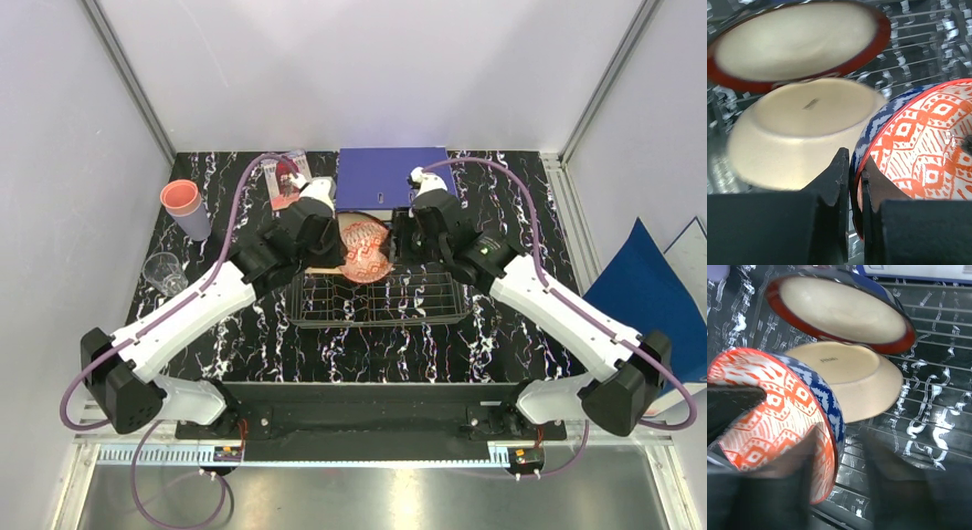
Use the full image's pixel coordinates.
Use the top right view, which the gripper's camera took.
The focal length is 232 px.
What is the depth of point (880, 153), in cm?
16.1
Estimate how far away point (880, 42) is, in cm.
27.5
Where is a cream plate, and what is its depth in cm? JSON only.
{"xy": [801, 129], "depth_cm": 21.4}
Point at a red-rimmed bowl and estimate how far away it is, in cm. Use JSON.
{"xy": [794, 39], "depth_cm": 21.8}
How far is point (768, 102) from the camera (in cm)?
26.2
